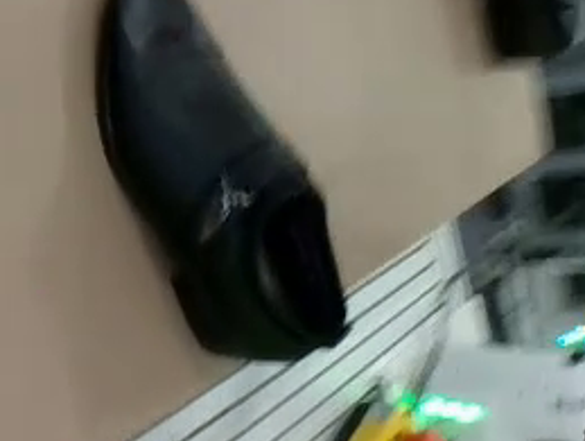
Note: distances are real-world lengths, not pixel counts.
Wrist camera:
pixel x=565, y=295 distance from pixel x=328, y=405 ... 2.16 meters.
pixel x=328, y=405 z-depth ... 0.88 meters.
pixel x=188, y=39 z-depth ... 0.51 meters.
